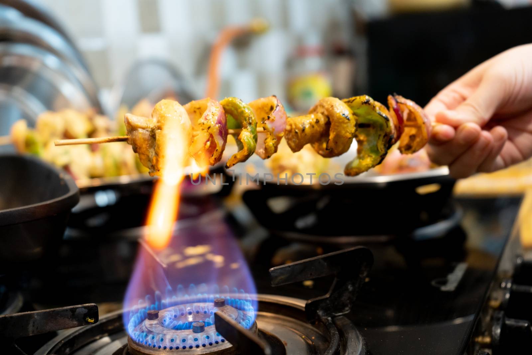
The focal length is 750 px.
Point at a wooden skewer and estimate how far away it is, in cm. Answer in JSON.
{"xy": [124, 138], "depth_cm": 42.4}
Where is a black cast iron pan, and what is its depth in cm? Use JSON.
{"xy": [352, 204], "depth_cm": 60.1}
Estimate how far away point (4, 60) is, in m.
0.704
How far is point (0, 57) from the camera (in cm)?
69.8
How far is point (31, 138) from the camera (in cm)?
65.8
